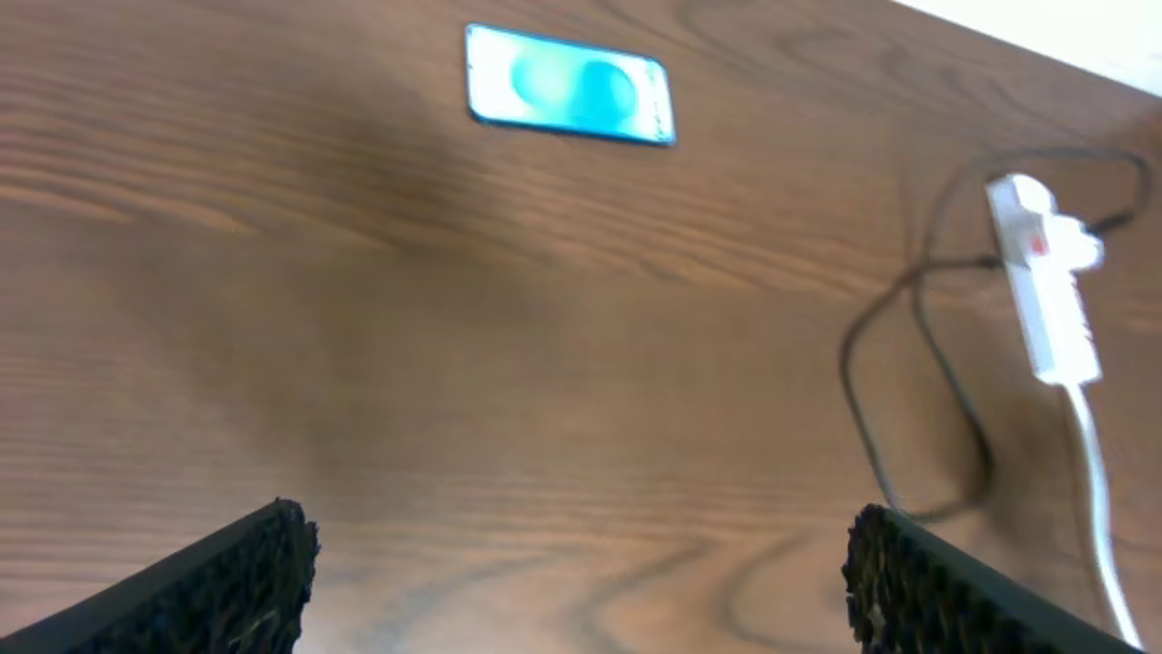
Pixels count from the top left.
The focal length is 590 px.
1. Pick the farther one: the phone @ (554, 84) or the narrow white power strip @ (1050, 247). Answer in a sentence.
Of the phone @ (554, 84) and the narrow white power strip @ (1050, 247), the more distant from the viewpoint is the narrow white power strip.
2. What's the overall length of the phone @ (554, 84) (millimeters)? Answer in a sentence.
The estimated length of the phone @ (554, 84) is 154 millimeters.
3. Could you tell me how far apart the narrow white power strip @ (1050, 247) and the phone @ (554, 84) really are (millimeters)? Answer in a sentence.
The narrow white power strip @ (1050, 247) and the phone @ (554, 84) sit about 463 millimeters from each other.
